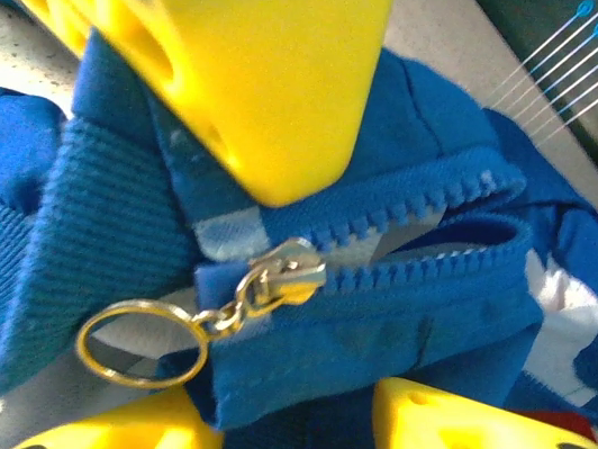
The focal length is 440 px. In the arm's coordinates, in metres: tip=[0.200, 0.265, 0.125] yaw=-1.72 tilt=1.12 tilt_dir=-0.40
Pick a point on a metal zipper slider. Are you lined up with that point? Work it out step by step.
Metal zipper slider: at (284, 272)
Spot straight below the gripper: (298, 401)
Offset right in the image ≈ -0.019 m
Offset up in the image ≈ 0.010 m
Image right, in the arm's axes = (cos(yaw), sin(yaw)) = (cos(-1.72), sin(-1.72)) = (-0.149, -0.989)
Image up, in the arm's axes = (-sin(yaw), cos(yaw)) = (0.989, -0.149)
Move = offset right × image right + offset up × image up = -0.019 × (-0.149, -0.989) + 0.010 × (0.989, -0.149) = (0.013, 0.017) m
Target = tip + move = (0.200, 0.265) + (0.013, 0.017) = (0.213, 0.282) m
Distance to move = √(0.013² + 0.017²) = 0.021 m
Lined up (within 0.02 m)? 0.021 ≥ 0.02, so no
